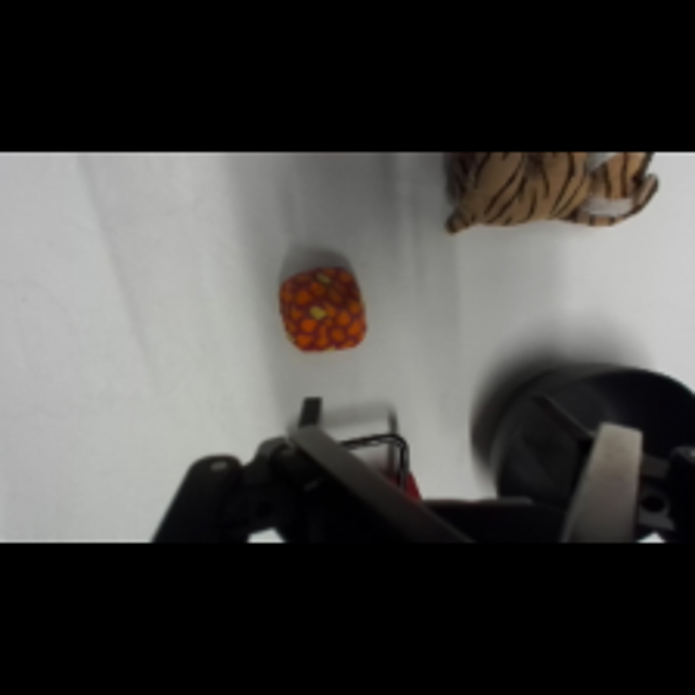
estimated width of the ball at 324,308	60 millimeters
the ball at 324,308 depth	258 millimeters
